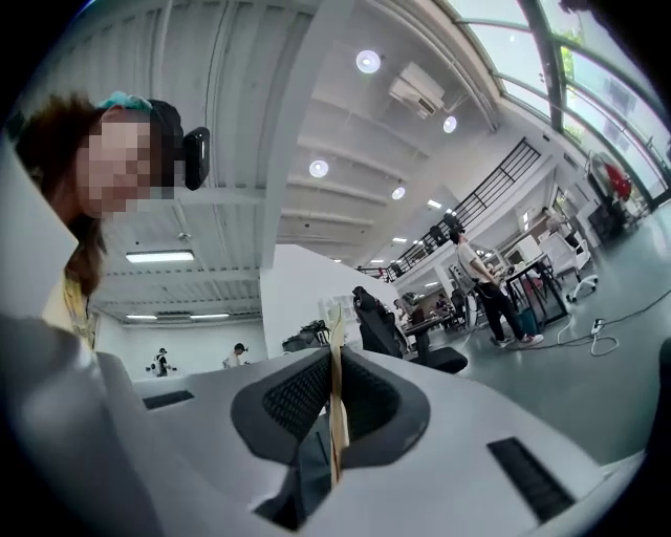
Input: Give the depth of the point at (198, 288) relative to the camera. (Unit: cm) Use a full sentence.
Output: The estimated depth of the point at (198, 288) from the camera is 305.3 cm.
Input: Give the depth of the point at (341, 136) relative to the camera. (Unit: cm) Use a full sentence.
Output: The estimated depth of the point at (341, 136) from the camera is 378.4 cm.
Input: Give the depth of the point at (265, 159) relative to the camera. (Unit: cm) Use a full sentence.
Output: The estimated depth of the point at (265, 159) from the camera is 135.8 cm.
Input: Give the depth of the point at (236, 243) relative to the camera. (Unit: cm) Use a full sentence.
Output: The estimated depth of the point at (236, 243) from the camera is 227.4 cm.
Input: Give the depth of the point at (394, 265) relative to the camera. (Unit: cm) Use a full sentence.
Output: The estimated depth of the point at (394, 265) from the camera is 696.6 cm.
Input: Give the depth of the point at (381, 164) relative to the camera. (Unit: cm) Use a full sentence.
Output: The estimated depth of the point at (381, 164) from the camera is 485.6 cm.
